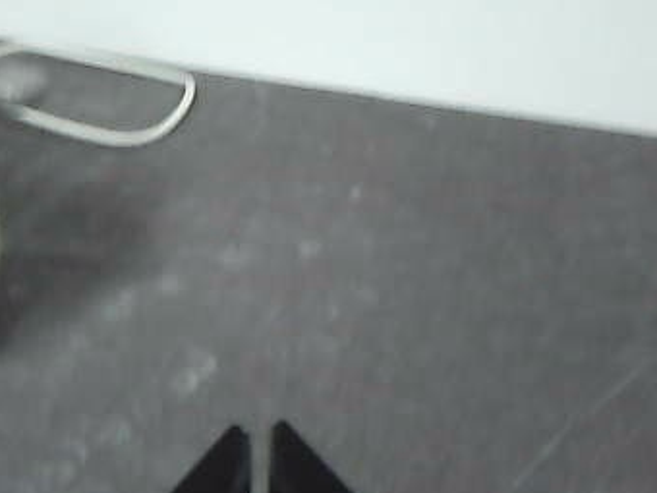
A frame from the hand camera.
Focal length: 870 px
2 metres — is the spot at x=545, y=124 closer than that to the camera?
yes
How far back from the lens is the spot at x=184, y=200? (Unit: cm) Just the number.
53.7
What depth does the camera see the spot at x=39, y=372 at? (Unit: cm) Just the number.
37.4
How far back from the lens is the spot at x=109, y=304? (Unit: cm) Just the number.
42.6
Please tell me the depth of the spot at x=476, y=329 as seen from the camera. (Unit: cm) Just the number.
45.0
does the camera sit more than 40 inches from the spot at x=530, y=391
no
